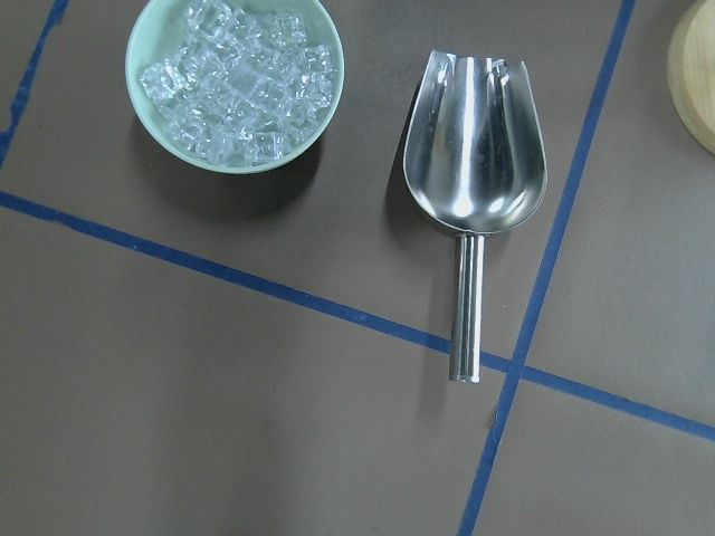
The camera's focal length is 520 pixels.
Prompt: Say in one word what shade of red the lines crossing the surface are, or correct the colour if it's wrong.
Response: Blue

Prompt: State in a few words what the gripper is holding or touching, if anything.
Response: Nothing visible

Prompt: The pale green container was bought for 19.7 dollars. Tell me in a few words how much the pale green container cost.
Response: 19.7 dollars

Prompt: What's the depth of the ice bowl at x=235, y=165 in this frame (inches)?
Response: 13.1

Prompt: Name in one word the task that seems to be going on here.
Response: Scooping

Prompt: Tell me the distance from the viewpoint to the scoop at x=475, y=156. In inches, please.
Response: 14.2

